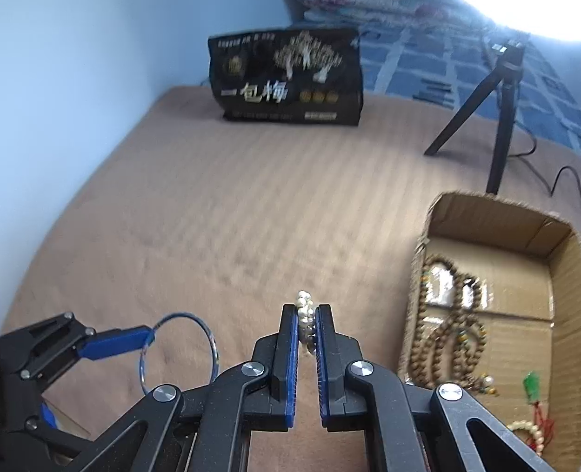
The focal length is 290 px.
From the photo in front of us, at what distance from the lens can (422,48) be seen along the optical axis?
0.612 meters

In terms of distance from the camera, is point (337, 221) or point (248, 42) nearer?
point (337, 221)

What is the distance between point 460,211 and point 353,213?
118 mm

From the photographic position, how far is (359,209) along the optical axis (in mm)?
313

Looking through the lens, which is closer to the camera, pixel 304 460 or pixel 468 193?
pixel 304 460

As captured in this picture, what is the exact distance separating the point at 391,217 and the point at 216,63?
35.5 cm

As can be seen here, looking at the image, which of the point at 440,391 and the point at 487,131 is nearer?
the point at 440,391

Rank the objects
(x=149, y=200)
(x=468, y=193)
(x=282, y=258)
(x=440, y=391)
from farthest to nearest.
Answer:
1. (x=149, y=200)
2. (x=282, y=258)
3. (x=468, y=193)
4. (x=440, y=391)

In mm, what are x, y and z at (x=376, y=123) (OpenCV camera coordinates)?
(130, -172, 401)

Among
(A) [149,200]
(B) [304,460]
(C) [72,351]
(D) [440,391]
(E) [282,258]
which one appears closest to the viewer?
(D) [440,391]

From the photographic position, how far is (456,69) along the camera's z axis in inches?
20.75

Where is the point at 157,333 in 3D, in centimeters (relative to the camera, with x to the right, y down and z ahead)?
(-14.2, 10.2, 26.8)

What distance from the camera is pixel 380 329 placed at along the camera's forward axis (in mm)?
234

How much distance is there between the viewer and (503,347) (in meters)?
0.192

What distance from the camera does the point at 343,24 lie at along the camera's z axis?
31.55 inches

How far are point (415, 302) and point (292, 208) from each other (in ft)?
0.615

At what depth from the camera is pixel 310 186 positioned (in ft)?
1.135

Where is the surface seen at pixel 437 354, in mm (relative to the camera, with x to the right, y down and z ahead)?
(123, 100, 204)

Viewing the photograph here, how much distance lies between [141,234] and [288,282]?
0.219 metres

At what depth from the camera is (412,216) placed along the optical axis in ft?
0.971

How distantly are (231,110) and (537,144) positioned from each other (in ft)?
1.733

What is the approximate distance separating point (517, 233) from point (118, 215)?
520 mm

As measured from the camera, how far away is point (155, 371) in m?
0.244
